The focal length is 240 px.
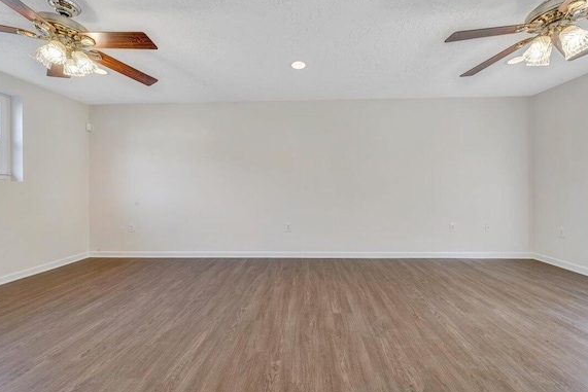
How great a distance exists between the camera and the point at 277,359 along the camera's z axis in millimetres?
1590

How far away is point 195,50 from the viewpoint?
2.37 meters

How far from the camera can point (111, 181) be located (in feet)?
13.4

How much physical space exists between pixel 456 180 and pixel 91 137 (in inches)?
235

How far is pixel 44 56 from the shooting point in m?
1.87

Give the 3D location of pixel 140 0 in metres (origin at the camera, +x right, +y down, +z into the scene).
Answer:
(-1.09, -1.40, 1.72)

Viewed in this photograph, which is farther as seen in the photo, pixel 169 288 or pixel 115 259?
pixel 115 259

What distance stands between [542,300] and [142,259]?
5.07m

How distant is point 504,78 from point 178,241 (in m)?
5.19

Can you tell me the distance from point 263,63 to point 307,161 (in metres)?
1.67

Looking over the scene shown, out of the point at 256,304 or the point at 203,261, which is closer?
the point at 256,304

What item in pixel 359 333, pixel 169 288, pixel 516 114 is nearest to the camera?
pixel 359 333

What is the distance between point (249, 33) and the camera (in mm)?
2089

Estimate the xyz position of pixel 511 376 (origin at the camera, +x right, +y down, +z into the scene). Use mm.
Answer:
(1283, 1059, 1423)

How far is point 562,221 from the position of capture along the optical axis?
3.26 metres

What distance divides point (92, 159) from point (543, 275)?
6735 mm

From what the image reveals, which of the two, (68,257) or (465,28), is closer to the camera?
(465,28)

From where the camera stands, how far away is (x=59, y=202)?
11.9ft

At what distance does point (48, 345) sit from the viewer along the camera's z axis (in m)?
1.80

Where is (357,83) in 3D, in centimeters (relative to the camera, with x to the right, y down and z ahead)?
(86, -150, 316)

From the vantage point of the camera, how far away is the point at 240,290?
8.75 feet

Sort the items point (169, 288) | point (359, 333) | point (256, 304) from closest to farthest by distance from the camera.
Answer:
point (359, 333) < point (256, 304) < point (169, 288)

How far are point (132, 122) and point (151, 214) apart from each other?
1552mm
